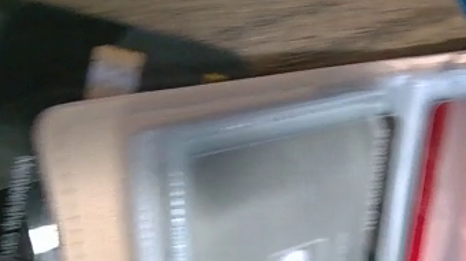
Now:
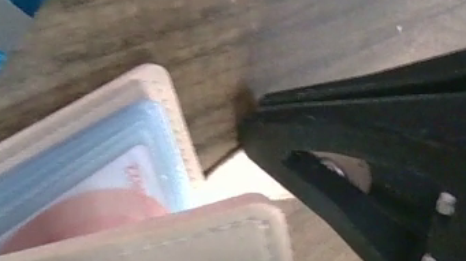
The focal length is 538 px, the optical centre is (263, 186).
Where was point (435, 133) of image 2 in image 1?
out of view
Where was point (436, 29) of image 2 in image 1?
out of view
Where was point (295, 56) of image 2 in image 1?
out of view
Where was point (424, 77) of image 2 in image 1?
out of view
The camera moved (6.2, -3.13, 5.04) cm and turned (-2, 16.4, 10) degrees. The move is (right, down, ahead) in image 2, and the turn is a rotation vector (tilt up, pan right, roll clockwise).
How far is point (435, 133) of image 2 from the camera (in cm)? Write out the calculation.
In image 1: out of view, so can't triangulate
Estimated depth ≈ 11.1 cm
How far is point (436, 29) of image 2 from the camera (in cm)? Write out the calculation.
In image 1: out of view, so can't triangulate
Estimated depth ≈ 23.2 cm
